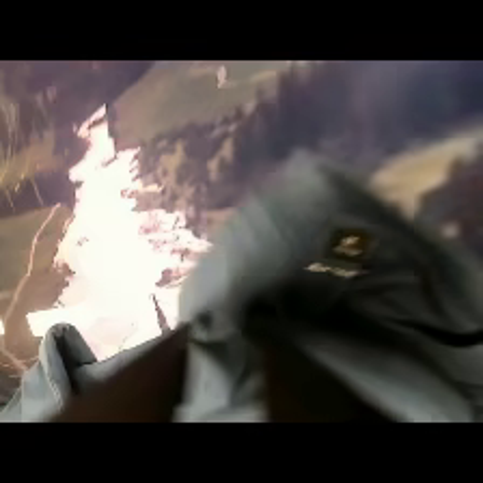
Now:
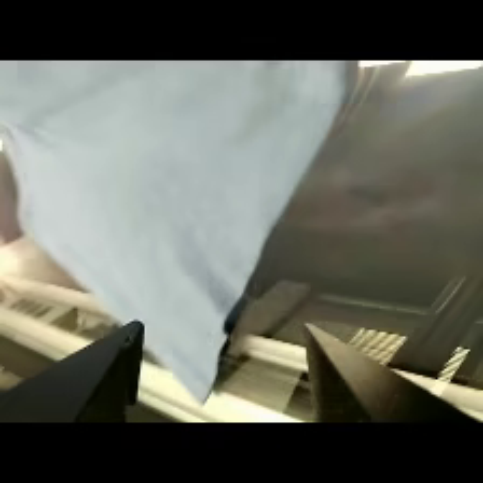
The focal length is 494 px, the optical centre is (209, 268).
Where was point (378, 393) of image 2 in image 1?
on the gripper
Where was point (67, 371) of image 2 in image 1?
on the gripper
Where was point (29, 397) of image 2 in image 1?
on the gripper
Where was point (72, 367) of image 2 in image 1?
on the gripper
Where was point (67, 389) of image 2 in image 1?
on the gripper
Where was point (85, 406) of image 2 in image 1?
on the gripper
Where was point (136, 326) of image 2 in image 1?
on the gripper
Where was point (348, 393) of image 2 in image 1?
on the gripper
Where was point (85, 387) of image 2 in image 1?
on the gripper
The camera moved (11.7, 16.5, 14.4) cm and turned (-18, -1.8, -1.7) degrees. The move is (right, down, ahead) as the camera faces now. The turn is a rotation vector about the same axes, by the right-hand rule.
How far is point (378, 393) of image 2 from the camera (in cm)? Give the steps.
Same point in image 1: it moves with the camera, so can't triangulate
Depth by eye ≈ 10.4 cm
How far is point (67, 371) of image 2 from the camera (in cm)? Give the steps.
Same point in image 1: it moves with the camera, so can't triangulate
Depth by eye ≈ 12.8 cm
